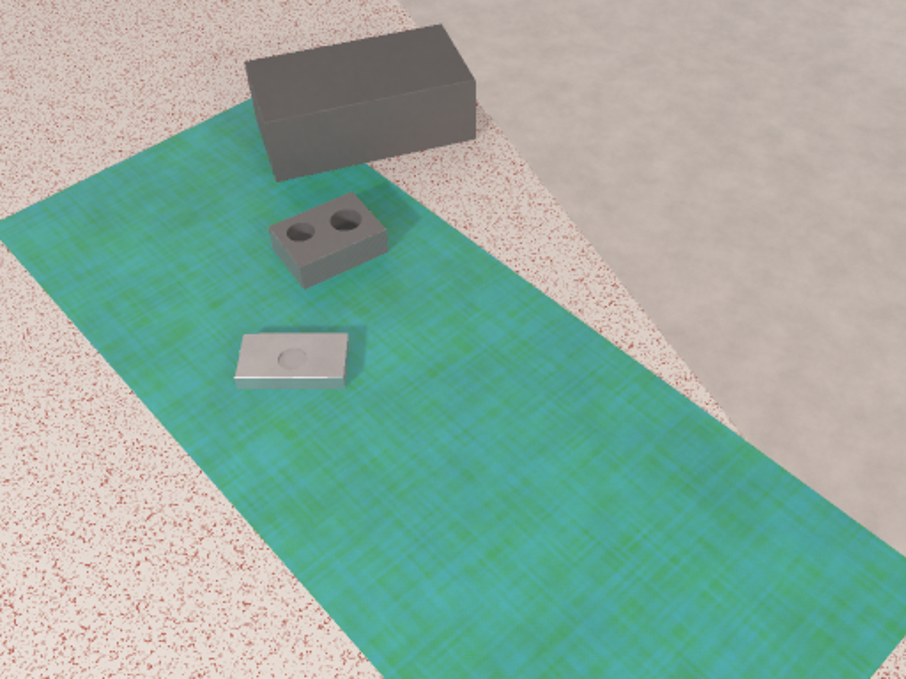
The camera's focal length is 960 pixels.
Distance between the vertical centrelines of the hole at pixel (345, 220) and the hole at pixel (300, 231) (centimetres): 3
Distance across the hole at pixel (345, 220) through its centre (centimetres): 2
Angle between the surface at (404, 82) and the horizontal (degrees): 0
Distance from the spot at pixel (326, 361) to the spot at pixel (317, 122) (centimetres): 21
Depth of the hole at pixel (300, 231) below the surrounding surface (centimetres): 1
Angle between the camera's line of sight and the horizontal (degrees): 49
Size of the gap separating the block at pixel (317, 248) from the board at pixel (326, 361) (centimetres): 5
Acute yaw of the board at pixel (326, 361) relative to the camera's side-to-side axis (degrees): 0
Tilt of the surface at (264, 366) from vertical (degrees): 90
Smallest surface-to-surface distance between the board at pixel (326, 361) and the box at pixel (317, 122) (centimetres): 17
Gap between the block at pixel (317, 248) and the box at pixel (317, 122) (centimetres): 6
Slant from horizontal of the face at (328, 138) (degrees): 90
